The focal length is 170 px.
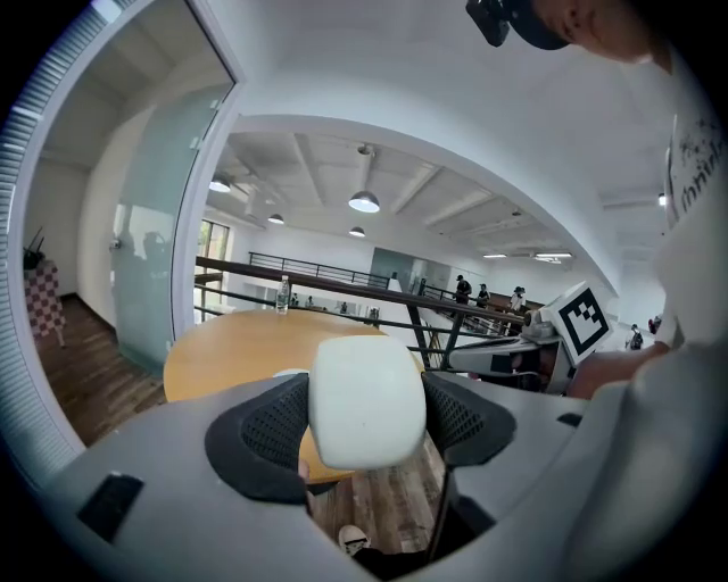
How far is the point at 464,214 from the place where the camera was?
189.72 inches

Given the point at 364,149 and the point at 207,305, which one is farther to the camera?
the point at 207,305

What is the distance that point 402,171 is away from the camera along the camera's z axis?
3.896m

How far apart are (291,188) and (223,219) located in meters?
2.686

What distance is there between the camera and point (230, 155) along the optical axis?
2.917 m

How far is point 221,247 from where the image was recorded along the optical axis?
210.17 inches

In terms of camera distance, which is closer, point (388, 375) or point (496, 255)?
point (388, 375)

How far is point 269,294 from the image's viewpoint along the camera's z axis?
256.82 inches

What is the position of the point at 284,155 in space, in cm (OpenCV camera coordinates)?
(-194.4, -334.6, 345.8)

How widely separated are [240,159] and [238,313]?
4.824 m

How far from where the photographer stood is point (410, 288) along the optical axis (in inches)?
275.03

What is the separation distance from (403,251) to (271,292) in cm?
572.5

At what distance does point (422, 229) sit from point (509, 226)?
11.247 feet

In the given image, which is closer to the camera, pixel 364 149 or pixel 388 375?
pixel 388 375

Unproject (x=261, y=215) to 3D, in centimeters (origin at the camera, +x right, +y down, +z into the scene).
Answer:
(-292.2, -208.9, 431.7)

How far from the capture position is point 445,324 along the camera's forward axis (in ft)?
17.384

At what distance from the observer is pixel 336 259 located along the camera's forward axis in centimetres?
690.7

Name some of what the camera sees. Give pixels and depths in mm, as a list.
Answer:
- white rounded block (366,399): 64 mm
